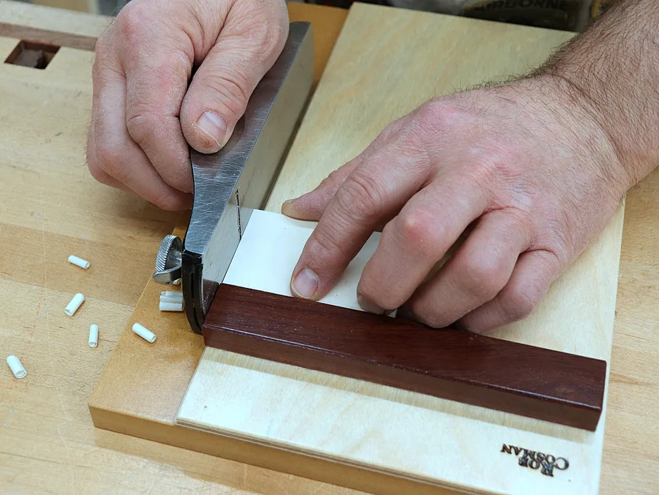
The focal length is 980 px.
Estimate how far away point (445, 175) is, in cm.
48.6
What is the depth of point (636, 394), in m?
0.505
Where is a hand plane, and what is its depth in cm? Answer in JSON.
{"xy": [237, 178], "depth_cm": 51.5}
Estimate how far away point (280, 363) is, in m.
0.497
